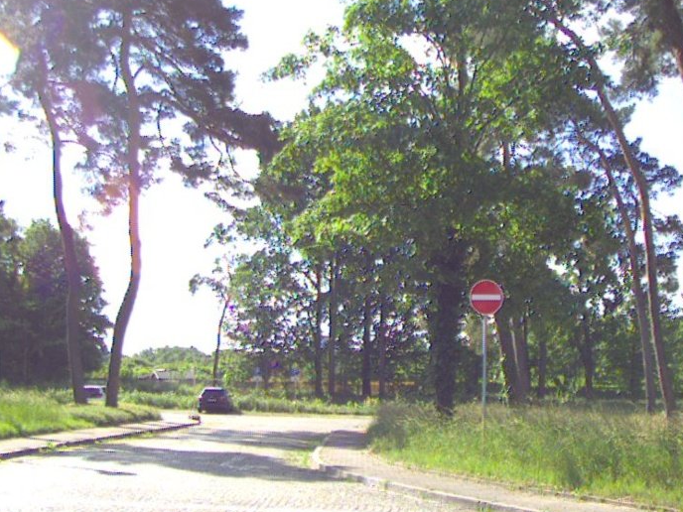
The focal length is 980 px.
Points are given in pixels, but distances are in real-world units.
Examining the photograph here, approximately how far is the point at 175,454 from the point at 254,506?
7.87 meters

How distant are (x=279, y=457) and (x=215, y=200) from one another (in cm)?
2227

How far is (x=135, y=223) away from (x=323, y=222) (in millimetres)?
20111

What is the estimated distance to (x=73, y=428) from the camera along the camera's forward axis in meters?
26.1

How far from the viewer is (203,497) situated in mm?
12002

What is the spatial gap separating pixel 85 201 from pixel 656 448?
34.7 metres

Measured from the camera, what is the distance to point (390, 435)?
68.9 ft

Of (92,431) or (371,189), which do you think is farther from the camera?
(92,431)

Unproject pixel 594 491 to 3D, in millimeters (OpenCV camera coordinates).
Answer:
(3514, 3141, 13423)

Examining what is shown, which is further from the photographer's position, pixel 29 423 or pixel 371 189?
pixel 29 423

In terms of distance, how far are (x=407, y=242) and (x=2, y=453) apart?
32.5ft

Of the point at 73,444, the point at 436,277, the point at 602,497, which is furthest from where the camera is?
the point at 436,277

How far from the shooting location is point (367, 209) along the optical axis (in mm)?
20699

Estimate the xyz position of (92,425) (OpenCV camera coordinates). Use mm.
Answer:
(-7187, 4678, 27654)

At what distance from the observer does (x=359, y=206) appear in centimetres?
2283

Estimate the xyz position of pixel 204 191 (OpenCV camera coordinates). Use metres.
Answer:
(-5.69, -2.54, 40.93)

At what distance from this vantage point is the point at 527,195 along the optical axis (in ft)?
69.7

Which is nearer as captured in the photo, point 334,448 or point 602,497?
point 602,497

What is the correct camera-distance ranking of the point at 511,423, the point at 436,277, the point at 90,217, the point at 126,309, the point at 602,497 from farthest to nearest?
the point at 90,217, the point at 126,309, the point at 436,277, the point at 511,423, the point at 602,497

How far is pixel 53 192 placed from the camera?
4514 cm

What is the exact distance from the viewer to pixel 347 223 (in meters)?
20.0

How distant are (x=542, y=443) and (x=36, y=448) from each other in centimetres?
1024

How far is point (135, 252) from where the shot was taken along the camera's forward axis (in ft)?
127
